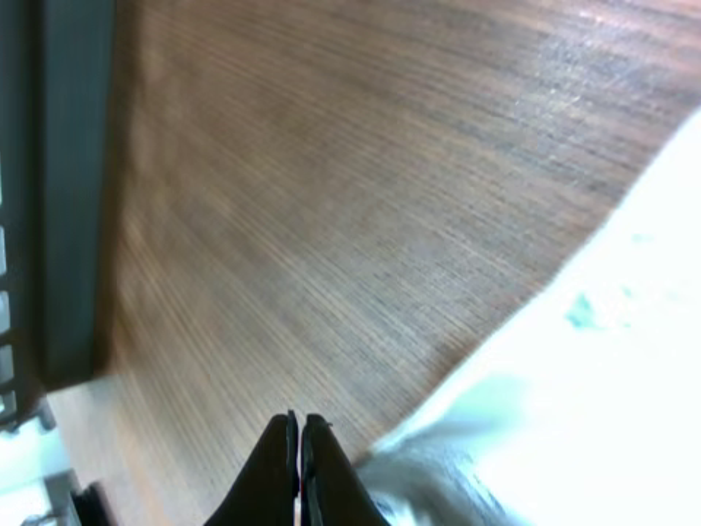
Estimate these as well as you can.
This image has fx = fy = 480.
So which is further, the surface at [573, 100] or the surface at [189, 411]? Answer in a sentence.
Looking at the surface at [573, 100] and the surface at [189, 411], the one further back is the surface at [189, 411].
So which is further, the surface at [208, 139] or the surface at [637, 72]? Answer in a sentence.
Looking at the surface at [208, 139] and the surface at [637, 72], the one further back is the surface at [208, 139].
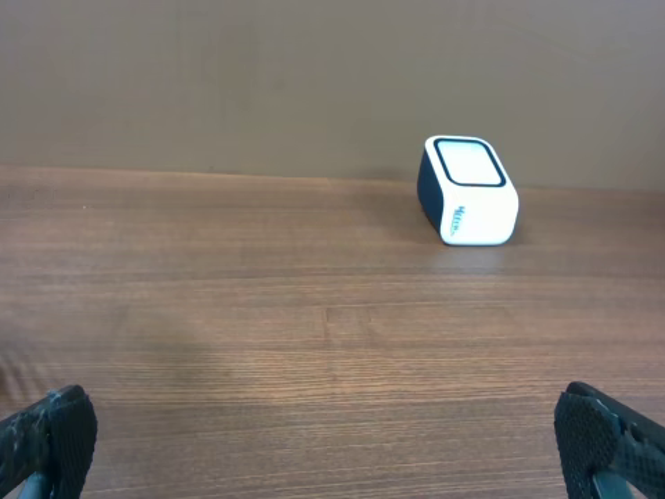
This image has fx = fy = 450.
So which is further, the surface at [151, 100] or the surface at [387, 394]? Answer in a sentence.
Looking at the surface at [151, 100] and the surface at [387, 394], the one further back is the surface at [151, 100].
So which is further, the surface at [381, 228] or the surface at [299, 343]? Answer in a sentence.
Looking at the surface at [381, 228] and the surface at [299, 343], the one further back is the surface at [381, 228].
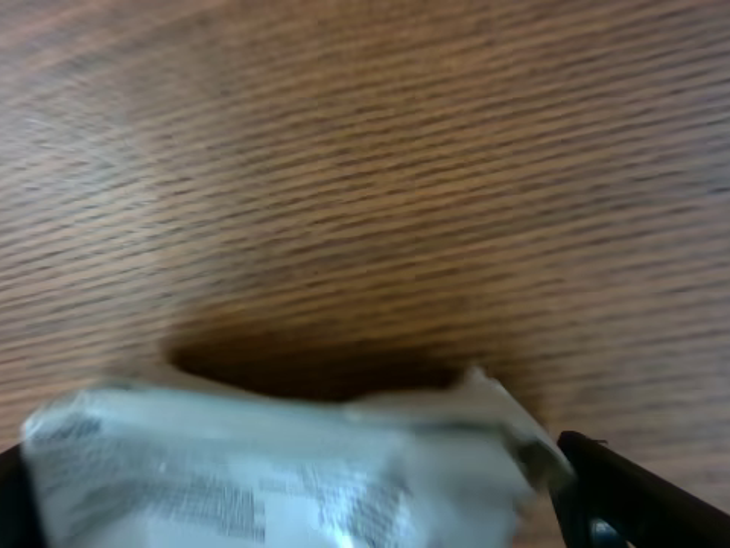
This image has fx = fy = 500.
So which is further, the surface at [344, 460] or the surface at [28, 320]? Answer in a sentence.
Looking at the surface at [344, 460] and the surface at [28, 320], the one further back is the surface at [28, 320].
